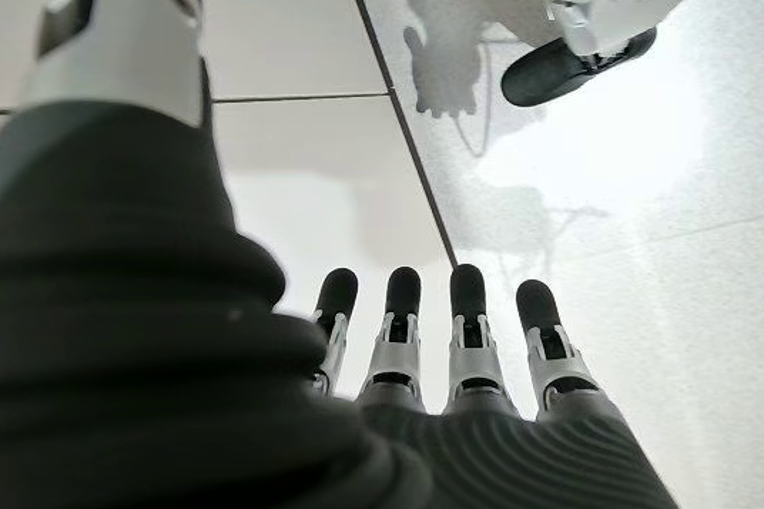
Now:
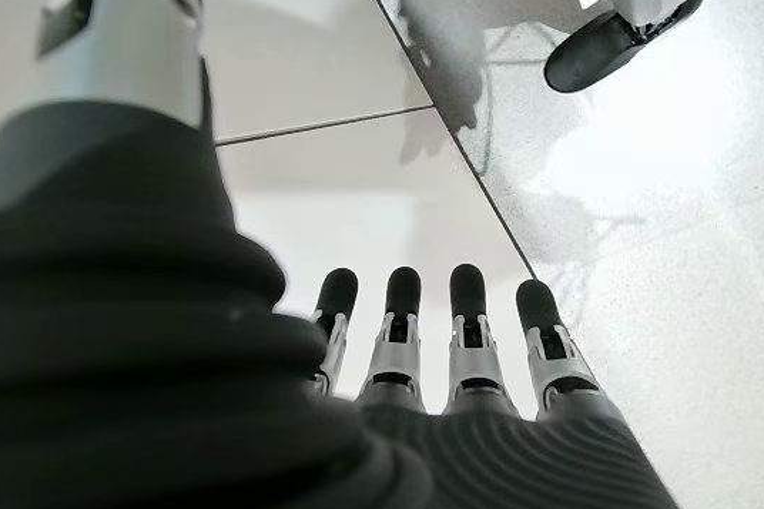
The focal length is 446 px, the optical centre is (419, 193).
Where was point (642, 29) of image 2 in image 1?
[590, 59]
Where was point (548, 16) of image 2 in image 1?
[513, 26]
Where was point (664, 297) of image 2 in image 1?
[573, 313]
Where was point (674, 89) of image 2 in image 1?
[616, 122]
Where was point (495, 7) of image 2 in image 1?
[467, 8]
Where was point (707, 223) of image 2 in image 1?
[623, 252]
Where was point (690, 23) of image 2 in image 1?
[641, 63]
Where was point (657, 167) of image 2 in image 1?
[588, 192]
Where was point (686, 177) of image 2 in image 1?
[611, 206]
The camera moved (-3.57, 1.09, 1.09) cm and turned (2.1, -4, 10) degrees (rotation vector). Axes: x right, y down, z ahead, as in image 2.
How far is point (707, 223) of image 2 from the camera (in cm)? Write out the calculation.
Same point in image 1: (623, 252)
Lens distortion: too large to triangulate
Estimated depth ≈ 59.2 cm
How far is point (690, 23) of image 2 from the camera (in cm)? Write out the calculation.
Same point in image 1: (641, 63)
Lens distortion: too large to triangulate
Estimated depth ≈ 54.5 cm
